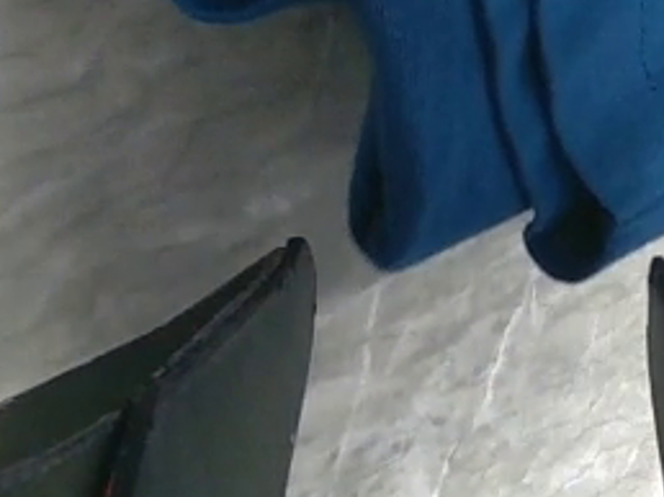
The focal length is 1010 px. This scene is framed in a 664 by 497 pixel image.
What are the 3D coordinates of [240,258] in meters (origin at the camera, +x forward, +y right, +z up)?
(0.158, -0.013, -0.001)

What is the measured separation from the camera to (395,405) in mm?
187

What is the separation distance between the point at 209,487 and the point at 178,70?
0.06 m

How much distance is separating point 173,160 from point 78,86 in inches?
0.67

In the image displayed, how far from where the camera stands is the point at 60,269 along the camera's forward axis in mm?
148

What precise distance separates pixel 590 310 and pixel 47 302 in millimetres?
101

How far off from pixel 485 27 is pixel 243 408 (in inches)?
2.05

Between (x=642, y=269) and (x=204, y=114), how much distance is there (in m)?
0.10

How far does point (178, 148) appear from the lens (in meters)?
0.14

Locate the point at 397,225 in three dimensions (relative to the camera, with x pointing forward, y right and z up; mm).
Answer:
(130, 9, 3)

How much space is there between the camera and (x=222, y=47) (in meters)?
0.14

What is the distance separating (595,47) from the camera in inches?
4.99

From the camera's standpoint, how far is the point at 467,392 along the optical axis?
0.19m

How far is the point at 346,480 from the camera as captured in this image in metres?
0.19

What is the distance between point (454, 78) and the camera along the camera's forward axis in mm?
120

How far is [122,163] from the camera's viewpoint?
5.64 inches

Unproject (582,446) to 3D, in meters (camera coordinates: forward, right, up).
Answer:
(0.216, 0.054, -0.043)
